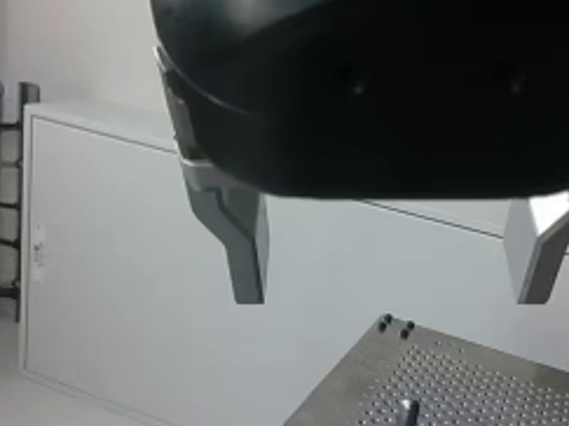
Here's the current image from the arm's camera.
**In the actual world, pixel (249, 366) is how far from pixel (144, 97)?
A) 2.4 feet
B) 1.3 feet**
A

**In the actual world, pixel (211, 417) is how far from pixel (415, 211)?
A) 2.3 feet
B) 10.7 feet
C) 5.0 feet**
A

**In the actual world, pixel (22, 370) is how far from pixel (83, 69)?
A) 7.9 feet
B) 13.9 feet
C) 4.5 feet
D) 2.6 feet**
D

